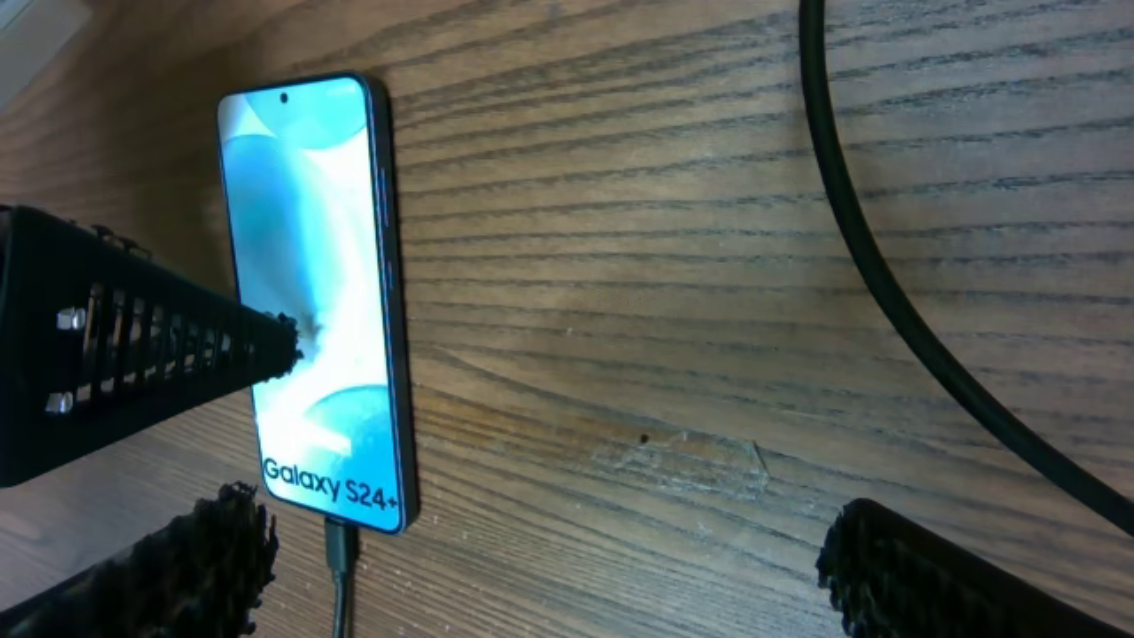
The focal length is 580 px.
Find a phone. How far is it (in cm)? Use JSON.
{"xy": [305, 126], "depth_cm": 18.5}
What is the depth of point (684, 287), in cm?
15.3
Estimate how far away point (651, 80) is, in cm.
14.7
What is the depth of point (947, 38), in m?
0.12
